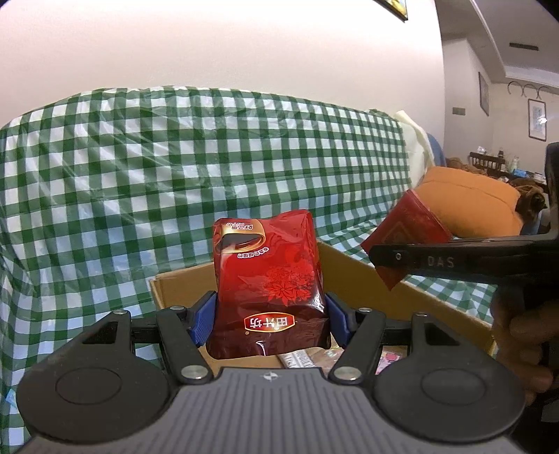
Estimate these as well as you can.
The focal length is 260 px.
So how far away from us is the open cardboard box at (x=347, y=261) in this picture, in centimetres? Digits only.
39.3

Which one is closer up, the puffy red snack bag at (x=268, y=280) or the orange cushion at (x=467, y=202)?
puffy red snack bag

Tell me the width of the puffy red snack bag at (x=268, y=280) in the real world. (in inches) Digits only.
2.2

